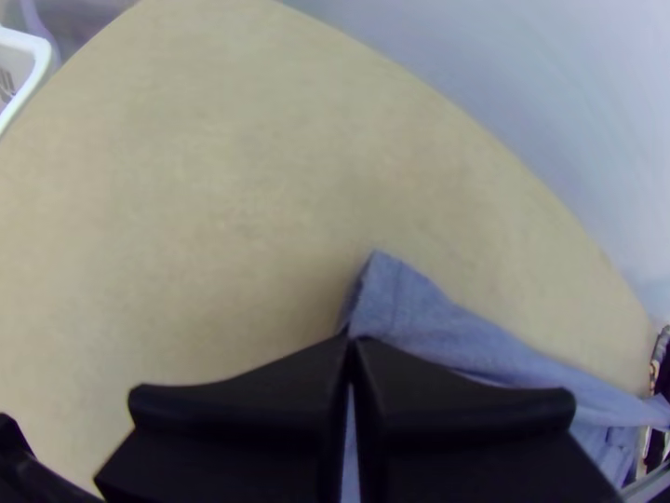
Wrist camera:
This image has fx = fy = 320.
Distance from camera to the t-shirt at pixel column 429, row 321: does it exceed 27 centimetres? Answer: no
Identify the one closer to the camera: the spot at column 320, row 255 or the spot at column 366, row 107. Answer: spot at column 320, row 255
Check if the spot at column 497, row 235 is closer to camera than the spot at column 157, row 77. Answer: no
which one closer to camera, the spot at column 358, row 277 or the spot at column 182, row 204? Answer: spot at column 182, row 204
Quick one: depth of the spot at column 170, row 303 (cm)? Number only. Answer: 13.9
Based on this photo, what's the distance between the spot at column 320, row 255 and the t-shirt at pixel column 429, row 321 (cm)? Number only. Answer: 7.8
